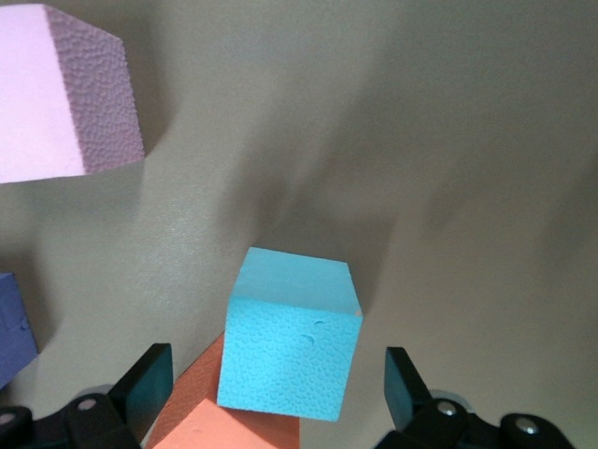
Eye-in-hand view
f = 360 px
Question: Between the blue block at x=293, y=317 and the pink block at x=69, y=123, which would max() with key set to pixel x return, the pink block at x=69, y=123 or the blue block at x=293, y=317?
Answer: the blue block

Question: Which direction, right or left, must x grow across the image so that the pink block at x=69, y=123 gets a smaller x than the blue block at x=293, y=317?
Answer: right

